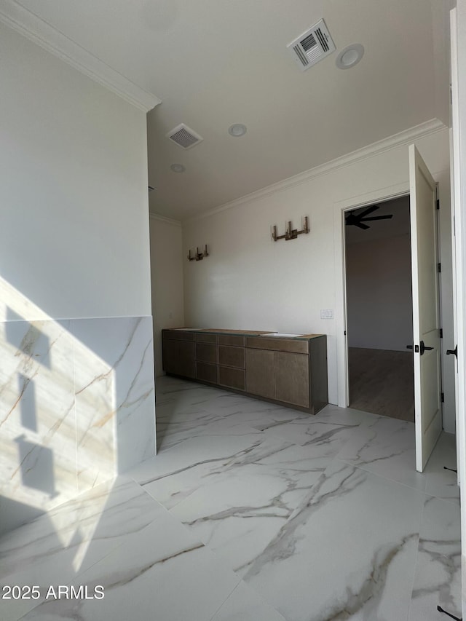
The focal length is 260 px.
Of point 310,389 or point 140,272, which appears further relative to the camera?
point 310,389

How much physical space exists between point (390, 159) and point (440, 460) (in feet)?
9.07

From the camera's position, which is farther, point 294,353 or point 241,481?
point 294,353

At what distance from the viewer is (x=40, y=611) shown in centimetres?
103

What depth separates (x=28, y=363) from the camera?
1.49 meters

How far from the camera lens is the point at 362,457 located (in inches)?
79.4

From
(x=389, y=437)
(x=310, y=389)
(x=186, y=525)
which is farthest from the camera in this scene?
(x=310, y=389)

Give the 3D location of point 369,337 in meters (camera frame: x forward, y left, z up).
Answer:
(7.39, -3.82, -0.75)

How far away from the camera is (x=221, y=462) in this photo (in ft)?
6.51

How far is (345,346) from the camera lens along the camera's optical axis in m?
3.04

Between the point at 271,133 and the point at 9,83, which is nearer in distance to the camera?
the point at 9,83

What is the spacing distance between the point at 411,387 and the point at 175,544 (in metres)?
3.65

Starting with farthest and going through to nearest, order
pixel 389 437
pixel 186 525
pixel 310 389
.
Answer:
1. pixel 310 389
2. pixel 389 437
3. pixel 186 525

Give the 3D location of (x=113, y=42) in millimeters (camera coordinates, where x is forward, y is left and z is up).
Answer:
(1639, 743, 1663)

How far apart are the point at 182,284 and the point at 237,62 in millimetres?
3631

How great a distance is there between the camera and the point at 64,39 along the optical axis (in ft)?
5.24

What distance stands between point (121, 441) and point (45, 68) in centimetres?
244

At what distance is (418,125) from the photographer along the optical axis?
2463 mm

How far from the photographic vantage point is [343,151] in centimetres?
286

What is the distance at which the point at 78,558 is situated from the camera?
4.06ft

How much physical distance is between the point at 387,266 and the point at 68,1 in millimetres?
7595

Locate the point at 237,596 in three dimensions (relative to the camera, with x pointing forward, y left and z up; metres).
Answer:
(1.06, -0.02, -1.14)

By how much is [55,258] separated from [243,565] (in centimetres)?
189
